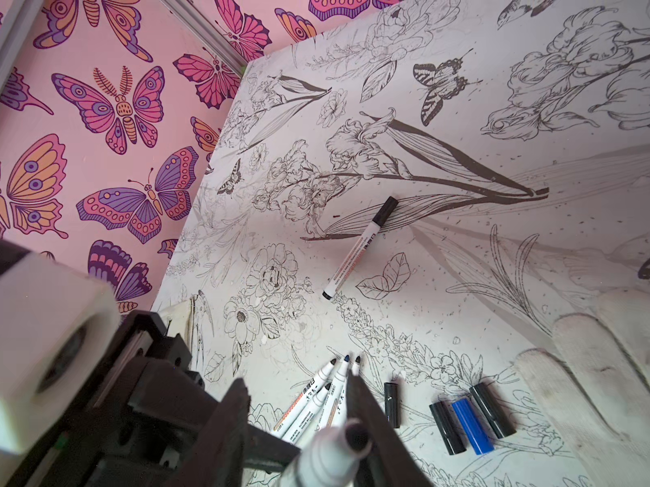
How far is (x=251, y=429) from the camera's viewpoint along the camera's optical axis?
11.0cm

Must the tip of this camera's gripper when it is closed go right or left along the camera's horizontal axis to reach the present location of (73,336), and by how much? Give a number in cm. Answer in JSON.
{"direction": "left", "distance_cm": 5.3}

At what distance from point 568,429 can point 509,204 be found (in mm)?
164

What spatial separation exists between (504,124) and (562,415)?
238 mm

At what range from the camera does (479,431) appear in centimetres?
22.8

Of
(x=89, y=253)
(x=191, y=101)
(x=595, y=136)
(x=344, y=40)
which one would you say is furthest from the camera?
(x=191, y=101)

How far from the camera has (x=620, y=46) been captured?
26.0 centimetres

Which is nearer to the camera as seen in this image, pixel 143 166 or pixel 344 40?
pixel 344 40

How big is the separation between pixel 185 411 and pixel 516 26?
43.7cm

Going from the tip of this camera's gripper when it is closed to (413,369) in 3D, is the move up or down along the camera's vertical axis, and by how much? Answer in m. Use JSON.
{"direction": "down", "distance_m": 0.063}

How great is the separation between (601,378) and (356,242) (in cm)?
22.2

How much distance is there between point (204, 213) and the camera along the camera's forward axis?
59.7cm

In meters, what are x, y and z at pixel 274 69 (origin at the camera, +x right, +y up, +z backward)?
(-0.114, 0.363, -0.596)

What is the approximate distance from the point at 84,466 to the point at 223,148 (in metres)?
0.633

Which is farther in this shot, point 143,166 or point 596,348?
point 143,166

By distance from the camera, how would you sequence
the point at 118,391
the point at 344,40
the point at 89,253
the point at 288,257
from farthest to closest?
the point at 89,253, the point at 344,40, the point at 288,257, the point at 118,391

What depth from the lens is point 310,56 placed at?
0.529m

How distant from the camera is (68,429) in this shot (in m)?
0.099

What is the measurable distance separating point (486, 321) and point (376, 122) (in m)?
0.266

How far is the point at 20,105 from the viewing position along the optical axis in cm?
44.4

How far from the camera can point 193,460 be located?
0.060 metres

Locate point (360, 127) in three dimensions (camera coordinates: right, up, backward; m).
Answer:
(0.049, 0.158, -0.403)

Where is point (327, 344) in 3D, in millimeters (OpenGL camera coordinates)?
(1, -113, -333)

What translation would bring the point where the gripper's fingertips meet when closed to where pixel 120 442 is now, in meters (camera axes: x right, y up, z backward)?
(-0.071, -0.025, -0.006)

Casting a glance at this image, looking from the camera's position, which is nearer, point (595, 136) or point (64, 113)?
point (595, 136)

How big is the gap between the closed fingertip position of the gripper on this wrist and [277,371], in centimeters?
29.5

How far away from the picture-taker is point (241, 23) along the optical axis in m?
0.599
